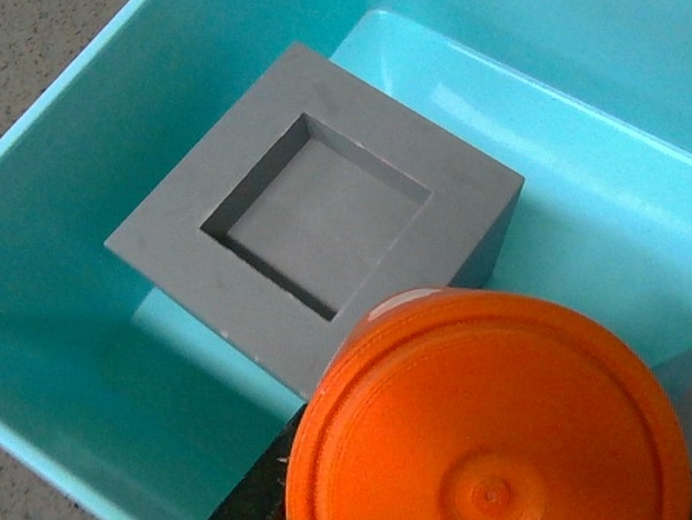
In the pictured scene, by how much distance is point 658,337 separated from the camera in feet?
0.759

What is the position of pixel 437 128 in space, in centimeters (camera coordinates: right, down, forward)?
(2.8, -4.0, 18.5)

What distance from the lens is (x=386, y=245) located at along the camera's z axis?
0.594 feet

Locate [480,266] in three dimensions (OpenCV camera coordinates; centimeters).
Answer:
(4.5, 0.2, 20.0)

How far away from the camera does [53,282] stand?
208 millimetres

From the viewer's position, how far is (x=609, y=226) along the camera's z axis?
251 millimetres

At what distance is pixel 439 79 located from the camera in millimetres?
286

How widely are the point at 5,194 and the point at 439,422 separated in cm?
15.7

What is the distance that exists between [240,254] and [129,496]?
0.239 ft

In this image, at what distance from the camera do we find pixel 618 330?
0.769ft

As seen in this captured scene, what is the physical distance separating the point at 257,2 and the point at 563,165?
0.465 ft

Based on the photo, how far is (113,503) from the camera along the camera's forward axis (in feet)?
0.454

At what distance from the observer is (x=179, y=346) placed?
24.5 cm

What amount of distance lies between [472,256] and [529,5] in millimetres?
135

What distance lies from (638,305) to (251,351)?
0.160 metres

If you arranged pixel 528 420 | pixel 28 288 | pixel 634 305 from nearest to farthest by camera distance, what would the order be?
pixel 528 420 < pixel 28 288 < pixel 634 305

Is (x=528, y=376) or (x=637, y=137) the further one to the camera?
(x=637, y=137)

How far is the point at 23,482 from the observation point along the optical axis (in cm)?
24.1

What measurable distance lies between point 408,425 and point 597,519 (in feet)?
0.078

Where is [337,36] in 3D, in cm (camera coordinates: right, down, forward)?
(-0.4, -10.5, 29.2)

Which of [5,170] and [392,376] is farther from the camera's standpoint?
[5,170]

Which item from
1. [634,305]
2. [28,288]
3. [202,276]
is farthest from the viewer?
[634,305]

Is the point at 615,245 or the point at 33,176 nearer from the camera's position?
the point at 33,176
